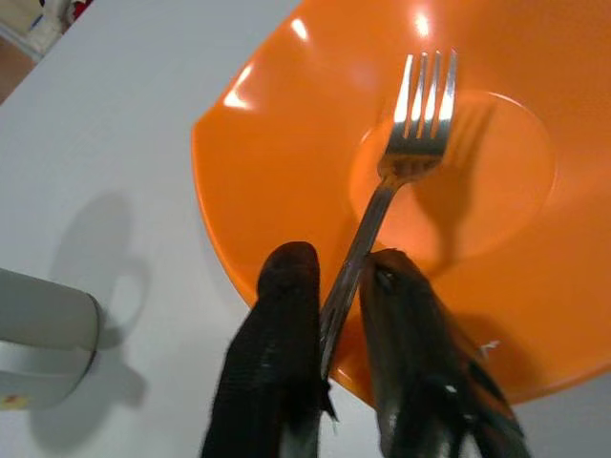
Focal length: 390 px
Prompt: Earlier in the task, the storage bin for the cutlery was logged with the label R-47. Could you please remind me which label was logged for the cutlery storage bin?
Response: The cutlery storage bin was logged with the label R-47.

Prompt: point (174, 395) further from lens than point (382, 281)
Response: yes

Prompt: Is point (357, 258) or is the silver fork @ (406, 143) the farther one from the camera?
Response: the silver fork @ (406, 143)

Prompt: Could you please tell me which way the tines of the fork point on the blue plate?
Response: The plate is orange; the tines point toward the top.

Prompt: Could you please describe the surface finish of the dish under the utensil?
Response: Smooth and glossy, with bright reflections.

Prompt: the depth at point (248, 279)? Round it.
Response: 14 cm

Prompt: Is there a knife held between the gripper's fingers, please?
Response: No, there isn't.

